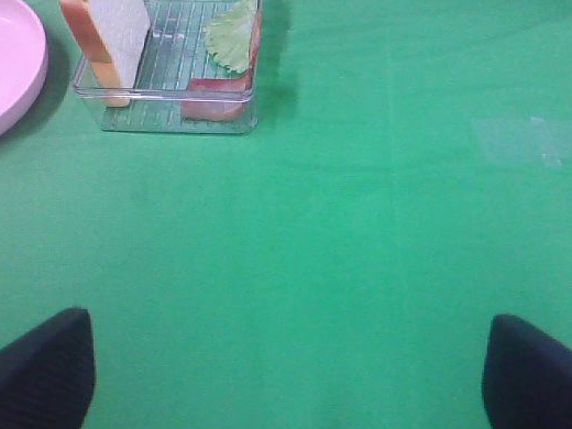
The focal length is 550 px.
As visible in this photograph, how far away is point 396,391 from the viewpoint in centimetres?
32.4

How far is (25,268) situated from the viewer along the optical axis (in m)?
0.370

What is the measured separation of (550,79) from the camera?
0.467 metres

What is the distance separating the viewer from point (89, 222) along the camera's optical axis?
0.391 meters

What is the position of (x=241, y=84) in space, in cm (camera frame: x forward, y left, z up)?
(45.5, 3.7, 10.8)

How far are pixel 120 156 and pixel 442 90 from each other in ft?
0.878

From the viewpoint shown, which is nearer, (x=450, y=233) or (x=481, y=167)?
(x=450, y=233)

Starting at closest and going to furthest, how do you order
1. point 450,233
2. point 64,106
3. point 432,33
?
point 450,233, point 64,106, point 432,33

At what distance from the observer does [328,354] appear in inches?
13.23

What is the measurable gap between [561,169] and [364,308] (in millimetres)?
192

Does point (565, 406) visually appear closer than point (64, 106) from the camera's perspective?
Yes

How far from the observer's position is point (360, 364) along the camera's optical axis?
33.3cm

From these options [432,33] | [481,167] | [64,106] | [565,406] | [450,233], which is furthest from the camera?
[432,33]

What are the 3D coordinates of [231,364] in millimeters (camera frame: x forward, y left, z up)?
(334, 33, -90)

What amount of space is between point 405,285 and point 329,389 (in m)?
0.085

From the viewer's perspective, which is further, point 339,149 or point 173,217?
point 339,149

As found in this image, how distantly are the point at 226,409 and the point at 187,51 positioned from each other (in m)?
0.315

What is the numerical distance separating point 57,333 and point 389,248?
29.7cm

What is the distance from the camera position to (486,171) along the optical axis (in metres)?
0.413

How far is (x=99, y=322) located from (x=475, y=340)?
0.234 m

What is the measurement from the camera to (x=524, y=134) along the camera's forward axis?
1.420ft

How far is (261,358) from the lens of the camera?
1.101 ft

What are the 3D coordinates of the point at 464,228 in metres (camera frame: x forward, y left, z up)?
(0.385, -0.125, -0.010)
